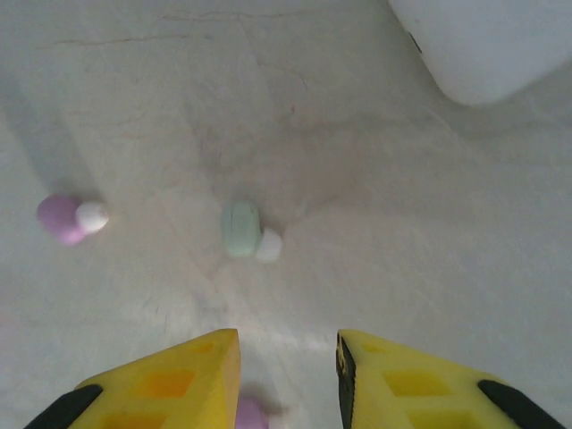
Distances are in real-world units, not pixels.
Quick check: how far is the spot at <231, 281> from the spot at <214, 33>?
About 9.8 centimetres.

Give me the range from the camera to the spot at <214, 33>.
Estimated at 12.9 centimetres.

What's the z-distance of the spot at <16, 151> from the camera?
The depth is 15.1 centimetres.

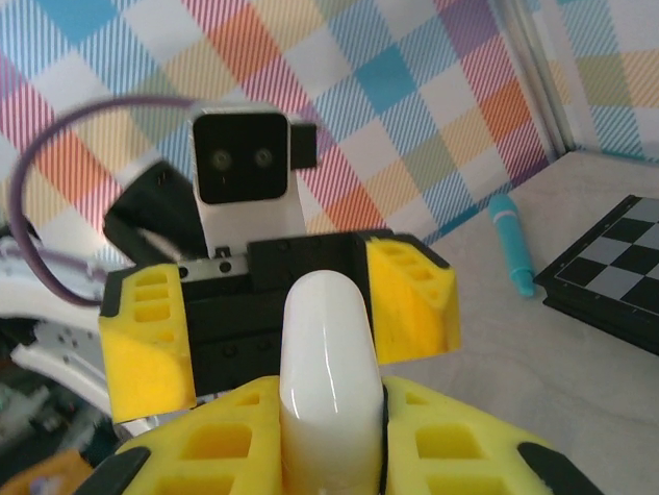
Quick check: how far is the spot at <556, 73> from the spot at <67, 396>?
About 157.1 centimetres.

Give me the range from the camera to the spot at <67, 396>.
Estimated at 128.2 centimetres.

What's the z-distance of the spot at <556, 73> from the camera?
The depth is 73.2 centimetres.

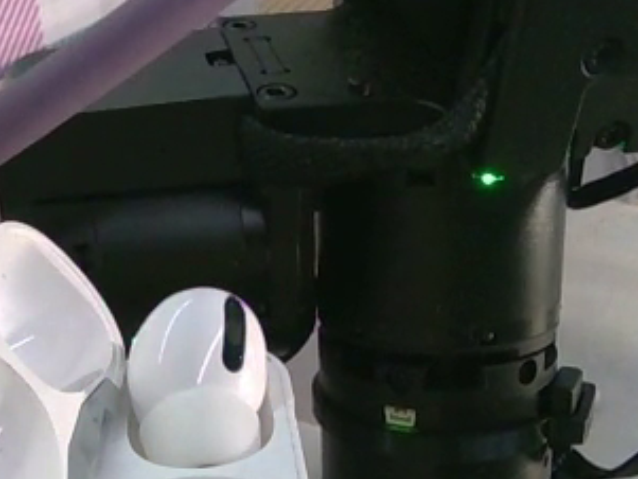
Quick check: how far is the spot at <215, 304> from the spot at <45, 181>?
About 7.5 centimetres.

Give me the range from the camera to the spot at <32, 30>.
Estimated at 76.2 centimetres.

What's the z-distance of the spot at <215, 304> from the camera?
The depth is 9.0 centimetres.

